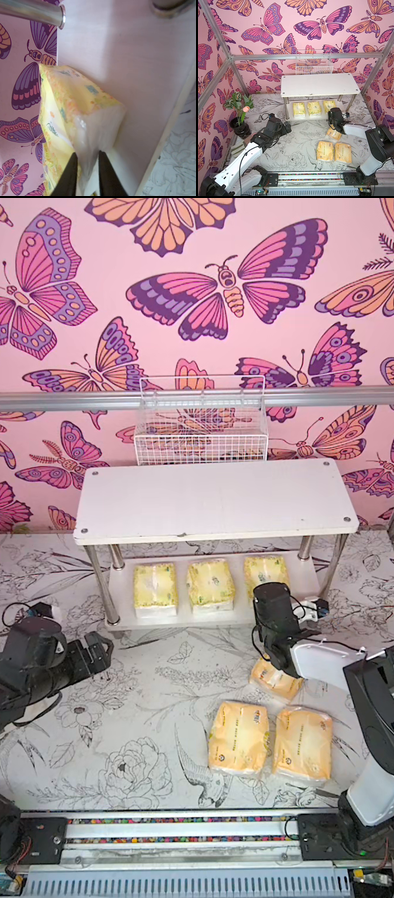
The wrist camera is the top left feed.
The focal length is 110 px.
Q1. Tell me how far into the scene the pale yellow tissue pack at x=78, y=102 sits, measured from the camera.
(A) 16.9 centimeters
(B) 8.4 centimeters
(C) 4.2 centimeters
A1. (B) 8.4 centimeters

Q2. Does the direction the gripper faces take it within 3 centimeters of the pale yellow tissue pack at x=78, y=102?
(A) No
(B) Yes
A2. (A) No

